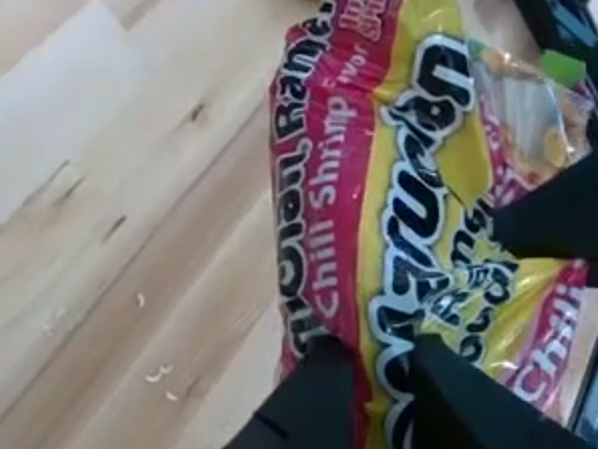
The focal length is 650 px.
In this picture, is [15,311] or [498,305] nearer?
[498,305]

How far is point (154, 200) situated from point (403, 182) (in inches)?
9.38

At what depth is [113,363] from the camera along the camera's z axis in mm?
314

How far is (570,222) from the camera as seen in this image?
12.2 cm

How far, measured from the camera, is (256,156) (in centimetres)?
38.3

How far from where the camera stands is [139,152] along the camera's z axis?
0.333 meters

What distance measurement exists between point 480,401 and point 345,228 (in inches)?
1.56

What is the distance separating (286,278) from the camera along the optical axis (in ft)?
0.358

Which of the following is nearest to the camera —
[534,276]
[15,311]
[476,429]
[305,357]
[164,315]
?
[476,429]

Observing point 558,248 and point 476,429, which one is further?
point 558,248

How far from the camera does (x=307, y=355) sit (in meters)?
0.098

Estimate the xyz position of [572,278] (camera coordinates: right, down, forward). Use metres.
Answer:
(0.054, 0.011, 0.125)

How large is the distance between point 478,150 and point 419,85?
0.017 m

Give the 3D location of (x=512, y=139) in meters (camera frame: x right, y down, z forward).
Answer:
(0.043, -0.017, 0.132)

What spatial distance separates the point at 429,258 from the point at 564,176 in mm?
33

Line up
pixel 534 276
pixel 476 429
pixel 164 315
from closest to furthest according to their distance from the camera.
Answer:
pixel 476 429
pixel 534 276
pixel 164 315

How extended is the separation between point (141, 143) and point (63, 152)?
41mm

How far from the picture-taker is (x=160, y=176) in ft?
1.115

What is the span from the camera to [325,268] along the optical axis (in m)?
0.107

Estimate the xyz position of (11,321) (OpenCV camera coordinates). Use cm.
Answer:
(-12.5, 4.2, 28.5)

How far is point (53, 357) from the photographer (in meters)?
0.295

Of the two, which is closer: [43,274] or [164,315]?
[43,274]

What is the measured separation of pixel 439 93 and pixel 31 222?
225 millimetres
